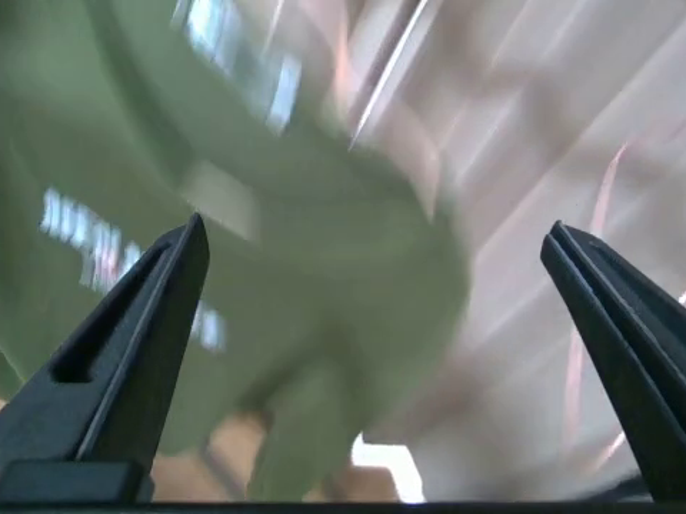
[INFO] camera depth of the spot at pixel (579, 144): 57.3 centimeters.
[INFO] the spot at pixel (610, 64) camera distance: 51.0 centimeters.
[INFO] the spot at pixel (528, 189) camera distance: 64.1 centimeters.
[INFO] point-to-point distance the spot at pixel (610, 64)–the spot at pixel (528, 189): 18.2 centimeters.
[INFO] distance the spot at pixel (628, 23) to the spot at pixel (678, 50): 5.7 centimeters.
[INFO] the spot at pixel (579, 144) → the spot at pixel (618, 39) length: 12.4 centimeters.
[INFO] the spot at pixel (678, 50) camera depth: 46.8 centimeters.
[INFO] camera depth of the spot at pixel (672, 247): 56.6 centimeters.
